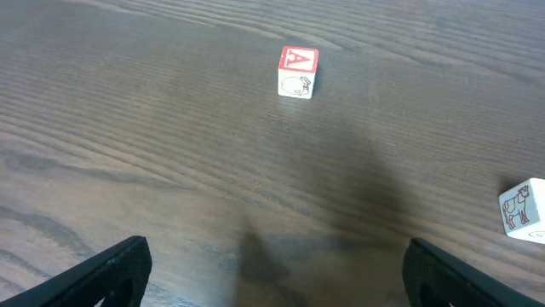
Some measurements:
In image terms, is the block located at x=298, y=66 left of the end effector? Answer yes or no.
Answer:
No
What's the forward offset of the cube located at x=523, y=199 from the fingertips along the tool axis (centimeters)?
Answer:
7.2
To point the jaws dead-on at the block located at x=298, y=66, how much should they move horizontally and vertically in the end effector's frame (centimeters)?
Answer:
right by 2.0, then up by 3.7
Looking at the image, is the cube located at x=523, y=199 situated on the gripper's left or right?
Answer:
right
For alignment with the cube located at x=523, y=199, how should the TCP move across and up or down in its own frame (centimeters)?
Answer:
right by 15.8, then down by 3.0
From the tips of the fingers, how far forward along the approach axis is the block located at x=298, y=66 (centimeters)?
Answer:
16.2
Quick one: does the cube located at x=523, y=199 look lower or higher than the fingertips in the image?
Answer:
Higher
